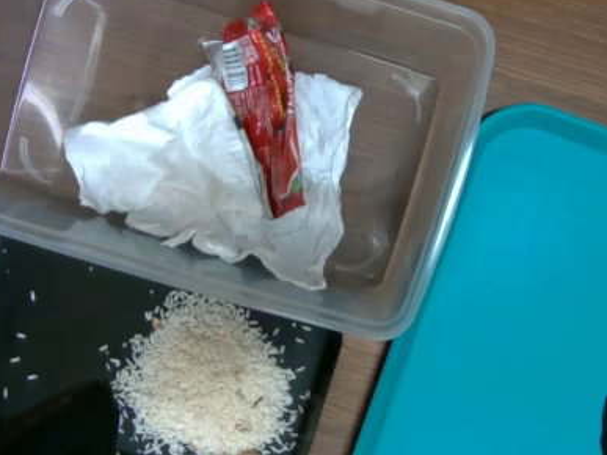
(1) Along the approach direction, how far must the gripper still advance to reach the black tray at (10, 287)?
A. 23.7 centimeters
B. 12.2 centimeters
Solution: A
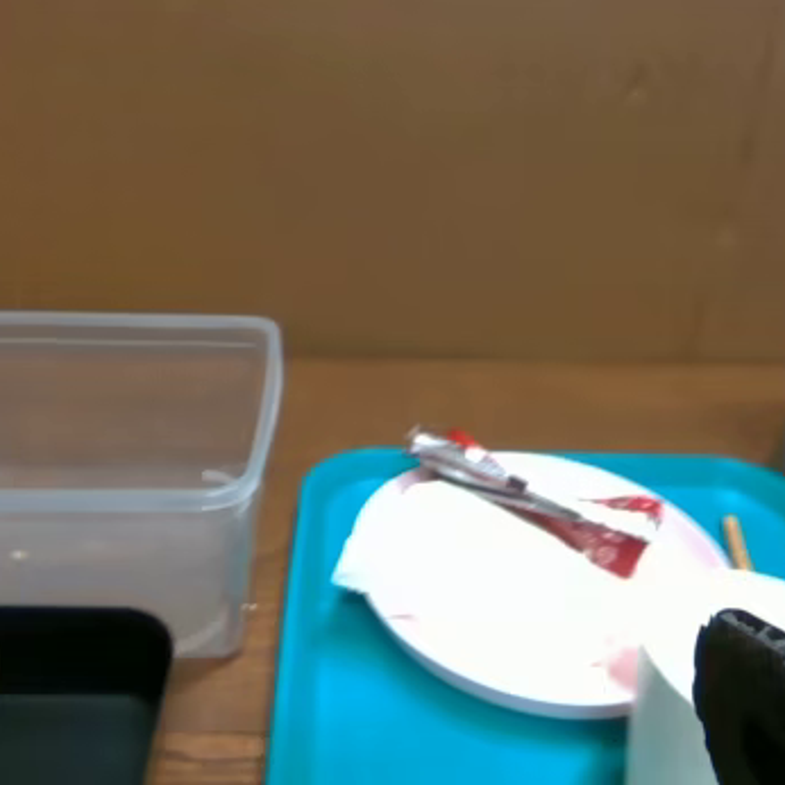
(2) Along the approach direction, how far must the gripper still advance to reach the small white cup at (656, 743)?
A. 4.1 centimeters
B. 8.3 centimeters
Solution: B
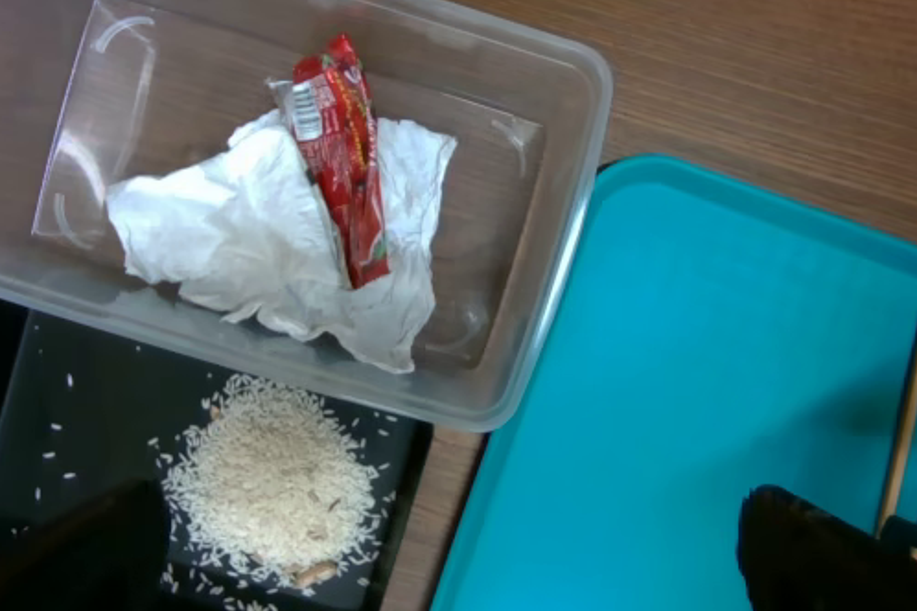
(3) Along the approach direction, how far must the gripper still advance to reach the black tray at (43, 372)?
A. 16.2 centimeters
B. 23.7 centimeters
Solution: B
